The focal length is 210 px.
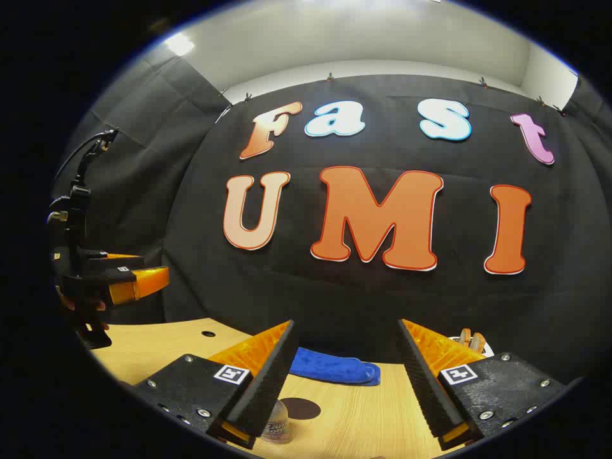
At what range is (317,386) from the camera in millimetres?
383

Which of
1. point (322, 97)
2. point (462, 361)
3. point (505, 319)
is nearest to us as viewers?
point (462, 361)

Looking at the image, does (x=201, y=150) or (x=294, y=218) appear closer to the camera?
(x=294, y=218)

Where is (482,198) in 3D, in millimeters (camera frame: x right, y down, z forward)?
(498, -110, 417)

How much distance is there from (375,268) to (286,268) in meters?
0.268

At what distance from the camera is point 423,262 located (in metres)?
0.461

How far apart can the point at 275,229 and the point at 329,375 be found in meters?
0.522

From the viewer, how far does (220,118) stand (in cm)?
100.8

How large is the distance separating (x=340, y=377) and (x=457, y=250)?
508 mm

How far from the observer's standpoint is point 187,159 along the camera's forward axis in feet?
2.936

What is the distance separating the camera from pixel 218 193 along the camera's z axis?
2.631 feet

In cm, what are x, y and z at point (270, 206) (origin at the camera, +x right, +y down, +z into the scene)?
(-12.2, -8.9, 68.1)

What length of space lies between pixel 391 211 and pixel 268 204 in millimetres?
399

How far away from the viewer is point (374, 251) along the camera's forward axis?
0.516 meters

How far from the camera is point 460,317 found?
39.7 cm

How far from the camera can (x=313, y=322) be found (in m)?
0.569

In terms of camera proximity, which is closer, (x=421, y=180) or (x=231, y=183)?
(x=421, y=180)
